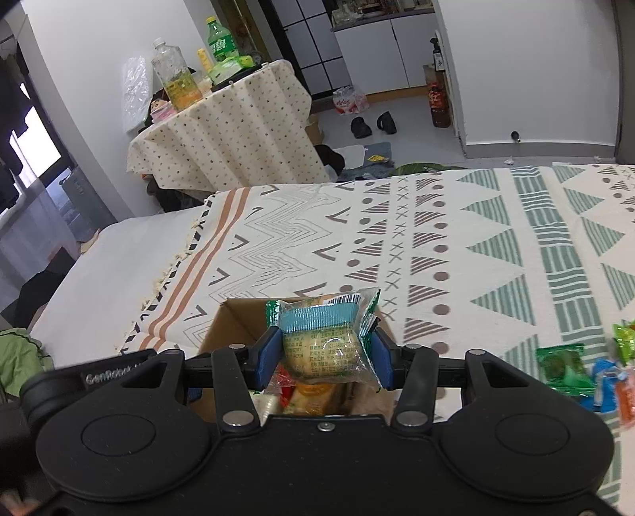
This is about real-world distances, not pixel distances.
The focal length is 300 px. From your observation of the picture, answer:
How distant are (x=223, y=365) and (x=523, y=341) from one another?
281mm

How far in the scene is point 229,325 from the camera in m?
0.283

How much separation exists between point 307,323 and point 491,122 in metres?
1.463

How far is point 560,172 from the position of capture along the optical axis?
37.2 cm

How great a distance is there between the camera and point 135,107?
120.3cm

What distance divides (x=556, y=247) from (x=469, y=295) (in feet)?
0.484

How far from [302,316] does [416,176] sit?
0.443 metres

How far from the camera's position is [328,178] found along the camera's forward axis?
90.0 centimetres

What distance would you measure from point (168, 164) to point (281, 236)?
0.451 m

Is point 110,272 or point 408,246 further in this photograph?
point 110,272

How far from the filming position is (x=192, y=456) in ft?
0.137

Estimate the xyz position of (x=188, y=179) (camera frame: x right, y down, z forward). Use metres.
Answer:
(-0.386, -0.229, 0.745)

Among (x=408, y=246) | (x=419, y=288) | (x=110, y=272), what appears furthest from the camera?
(x=110, y=272)

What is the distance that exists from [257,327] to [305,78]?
323.9 cm

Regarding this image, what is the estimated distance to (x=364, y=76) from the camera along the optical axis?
7.192 ft

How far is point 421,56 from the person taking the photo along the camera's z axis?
6.245 ft

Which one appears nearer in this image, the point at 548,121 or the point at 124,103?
the point at 548,121

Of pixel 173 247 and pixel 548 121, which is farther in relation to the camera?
pixel 548 121

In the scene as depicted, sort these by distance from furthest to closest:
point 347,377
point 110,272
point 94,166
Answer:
point 94,166 > point 110,272 > point 347,377

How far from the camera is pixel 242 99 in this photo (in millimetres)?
643

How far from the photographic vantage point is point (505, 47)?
84.6cm

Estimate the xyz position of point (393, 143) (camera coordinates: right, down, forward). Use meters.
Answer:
(0.402, -0.704, 1.650)

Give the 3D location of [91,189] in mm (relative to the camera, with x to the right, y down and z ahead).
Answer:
(-1535, -465, 1449)
